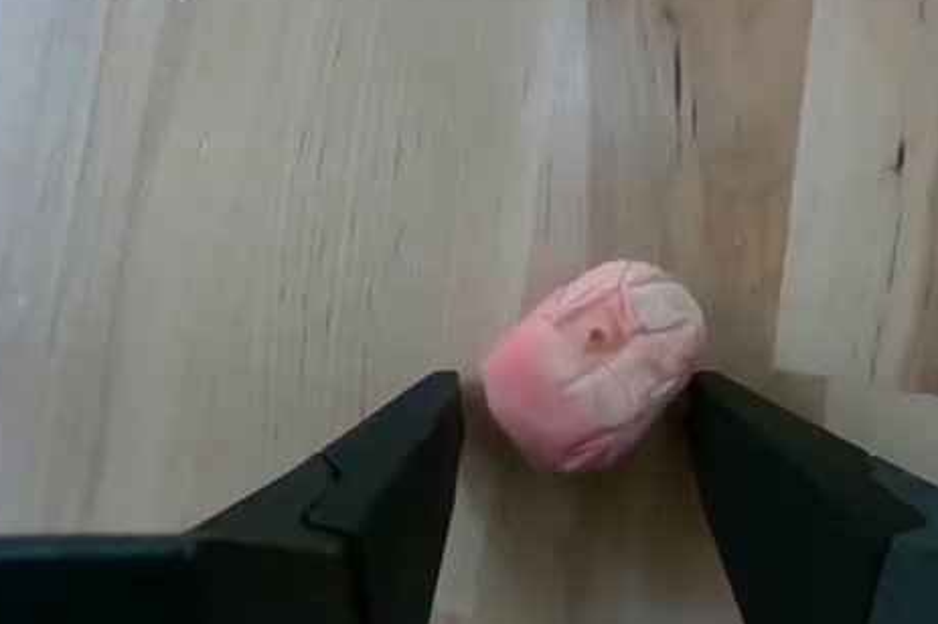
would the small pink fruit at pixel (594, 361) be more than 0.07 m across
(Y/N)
N

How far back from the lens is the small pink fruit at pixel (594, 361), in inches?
From where the picture was taken, the small pink fruit at pixel (594, 361) is about 3.8 in away.

